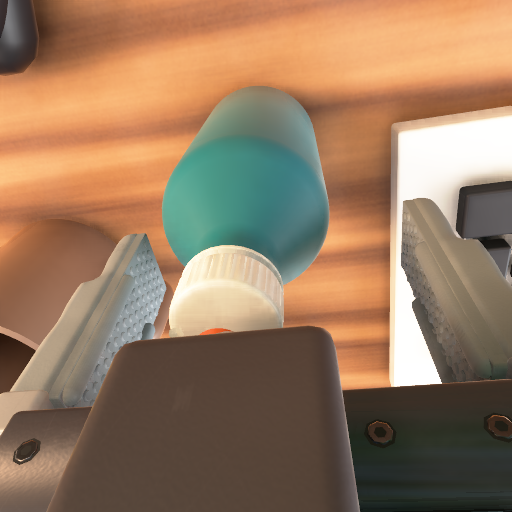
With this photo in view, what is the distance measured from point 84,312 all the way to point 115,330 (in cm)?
1.1

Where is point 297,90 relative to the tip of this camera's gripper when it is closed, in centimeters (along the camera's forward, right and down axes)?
(5.1, 1.4, -8.2)

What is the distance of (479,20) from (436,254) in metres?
0.141

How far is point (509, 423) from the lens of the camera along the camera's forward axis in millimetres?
61

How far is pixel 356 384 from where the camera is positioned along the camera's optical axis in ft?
1.070

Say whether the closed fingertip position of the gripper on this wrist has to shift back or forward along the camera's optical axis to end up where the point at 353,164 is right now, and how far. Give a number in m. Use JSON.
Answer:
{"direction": "forward", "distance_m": 0.070}

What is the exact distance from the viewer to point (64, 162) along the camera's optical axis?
238 mm

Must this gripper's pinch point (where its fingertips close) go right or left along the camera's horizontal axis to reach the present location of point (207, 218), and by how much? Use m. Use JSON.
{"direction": "left", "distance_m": 0.021}

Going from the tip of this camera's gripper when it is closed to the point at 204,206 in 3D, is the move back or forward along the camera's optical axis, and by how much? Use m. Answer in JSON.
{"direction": "back", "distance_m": 0.037}

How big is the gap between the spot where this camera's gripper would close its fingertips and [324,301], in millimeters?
135

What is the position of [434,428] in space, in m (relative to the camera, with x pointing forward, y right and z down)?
(0.063, 0.028, 0.027)

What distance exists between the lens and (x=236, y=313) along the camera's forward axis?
0.096 meters

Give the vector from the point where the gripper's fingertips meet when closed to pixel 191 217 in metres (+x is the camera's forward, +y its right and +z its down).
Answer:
(-0.034, -0.027, -0.009)

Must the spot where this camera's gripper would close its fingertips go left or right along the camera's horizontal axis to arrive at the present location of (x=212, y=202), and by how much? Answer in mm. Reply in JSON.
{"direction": "left", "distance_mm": 20}

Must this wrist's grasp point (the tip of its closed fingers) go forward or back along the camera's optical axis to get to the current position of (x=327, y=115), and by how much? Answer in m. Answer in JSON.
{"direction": "forward", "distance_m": 0.057}

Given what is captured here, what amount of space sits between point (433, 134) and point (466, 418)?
6.66 inches

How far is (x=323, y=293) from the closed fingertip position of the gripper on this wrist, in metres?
0.130

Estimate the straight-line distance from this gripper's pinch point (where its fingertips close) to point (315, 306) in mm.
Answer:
137

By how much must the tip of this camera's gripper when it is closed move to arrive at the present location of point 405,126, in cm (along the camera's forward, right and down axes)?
(4.7, 6.8, -6.2)

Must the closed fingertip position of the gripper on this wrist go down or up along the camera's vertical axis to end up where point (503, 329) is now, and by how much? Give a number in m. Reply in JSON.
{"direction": "down", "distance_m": 0.019}
